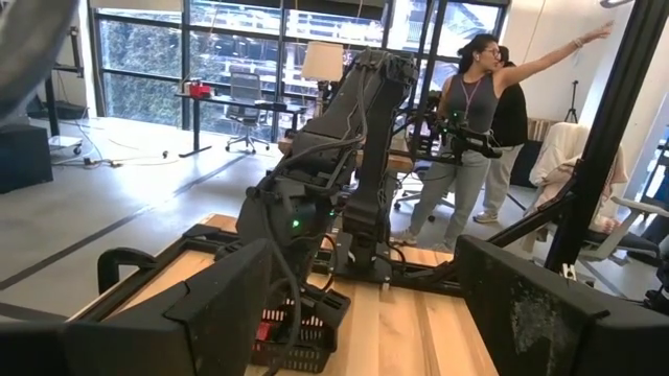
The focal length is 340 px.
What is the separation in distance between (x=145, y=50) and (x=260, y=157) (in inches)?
84.87

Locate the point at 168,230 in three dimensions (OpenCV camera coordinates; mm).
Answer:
(-1249, 289, 2505)

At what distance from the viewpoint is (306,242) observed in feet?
1.239

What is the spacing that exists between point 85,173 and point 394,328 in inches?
151.67

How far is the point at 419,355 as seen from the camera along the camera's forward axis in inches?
19.74

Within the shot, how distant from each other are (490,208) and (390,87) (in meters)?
2.911

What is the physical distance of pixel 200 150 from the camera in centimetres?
459.5

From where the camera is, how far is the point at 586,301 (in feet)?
0.210

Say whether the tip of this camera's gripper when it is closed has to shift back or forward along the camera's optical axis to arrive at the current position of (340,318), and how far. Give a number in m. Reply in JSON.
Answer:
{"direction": "forward", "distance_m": 0.285}

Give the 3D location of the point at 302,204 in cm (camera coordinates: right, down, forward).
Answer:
(-3.5, 1.3, 35.1)

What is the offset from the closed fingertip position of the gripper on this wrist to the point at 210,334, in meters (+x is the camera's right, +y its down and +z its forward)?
(-0.034, 0.009, -0.045)

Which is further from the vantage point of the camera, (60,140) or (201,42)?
(201,42)

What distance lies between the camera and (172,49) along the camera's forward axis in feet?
15.022

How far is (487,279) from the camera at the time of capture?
0.288 feet

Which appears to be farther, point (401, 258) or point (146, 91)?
point (146, 91)

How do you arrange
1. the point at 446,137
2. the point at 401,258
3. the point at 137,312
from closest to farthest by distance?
the point at 137,312 → the point at 401,258 → the point at 446,137

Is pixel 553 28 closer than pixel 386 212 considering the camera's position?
No

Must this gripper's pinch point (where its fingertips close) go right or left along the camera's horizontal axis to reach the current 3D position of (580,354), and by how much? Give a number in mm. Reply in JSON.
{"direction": "right", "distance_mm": 33}

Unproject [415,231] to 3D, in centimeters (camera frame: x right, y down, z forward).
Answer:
(60.7, 30.8, 261.2)

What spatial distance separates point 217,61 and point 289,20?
1113 millimetres

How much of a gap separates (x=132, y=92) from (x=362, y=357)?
5506 millimetres

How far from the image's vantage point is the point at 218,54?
179.01 inches

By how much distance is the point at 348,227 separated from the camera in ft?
2.137

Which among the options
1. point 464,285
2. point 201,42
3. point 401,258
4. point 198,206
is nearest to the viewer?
point 464,285

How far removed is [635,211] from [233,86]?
14.199 ft

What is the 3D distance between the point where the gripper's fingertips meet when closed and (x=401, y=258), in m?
0.632

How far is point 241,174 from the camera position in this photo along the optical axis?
392.1 cm
